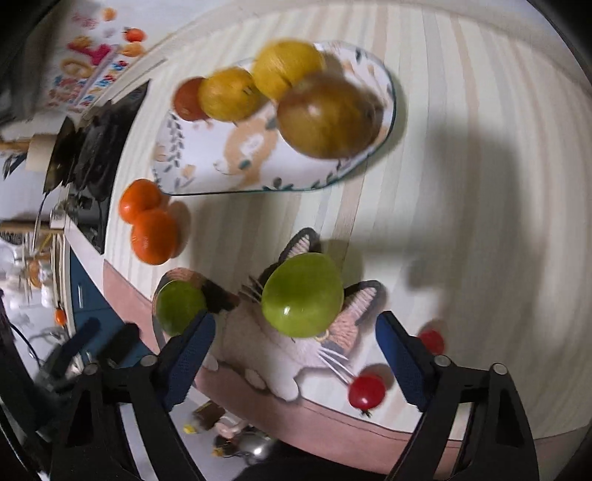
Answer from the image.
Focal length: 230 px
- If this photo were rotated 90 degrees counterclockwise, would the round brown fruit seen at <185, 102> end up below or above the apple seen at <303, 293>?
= below
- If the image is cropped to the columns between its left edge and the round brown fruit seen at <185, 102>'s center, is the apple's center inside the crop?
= no
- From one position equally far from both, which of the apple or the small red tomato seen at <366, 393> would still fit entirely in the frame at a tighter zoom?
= the small red tomato
